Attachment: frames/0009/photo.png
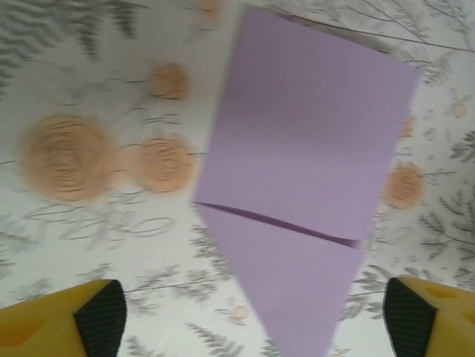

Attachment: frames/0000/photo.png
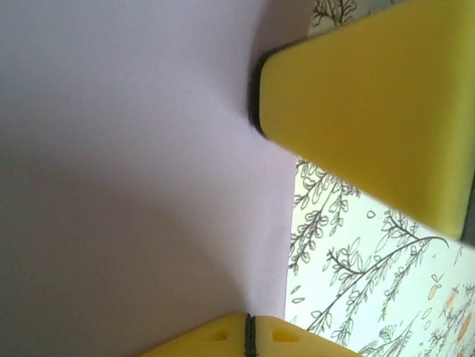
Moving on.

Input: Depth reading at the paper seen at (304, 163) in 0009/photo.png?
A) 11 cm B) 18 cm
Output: B) 18 cm
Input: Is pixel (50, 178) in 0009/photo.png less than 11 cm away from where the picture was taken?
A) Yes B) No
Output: B) No
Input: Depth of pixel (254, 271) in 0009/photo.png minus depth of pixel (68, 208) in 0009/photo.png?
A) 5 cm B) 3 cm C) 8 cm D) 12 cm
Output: B) 3 cm
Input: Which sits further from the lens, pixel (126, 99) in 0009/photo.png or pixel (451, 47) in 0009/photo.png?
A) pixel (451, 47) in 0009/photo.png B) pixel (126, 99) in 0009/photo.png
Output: A) pixel (451, 47) in 0009/photo.png
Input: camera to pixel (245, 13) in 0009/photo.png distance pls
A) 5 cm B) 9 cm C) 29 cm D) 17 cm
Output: D) 17 cm
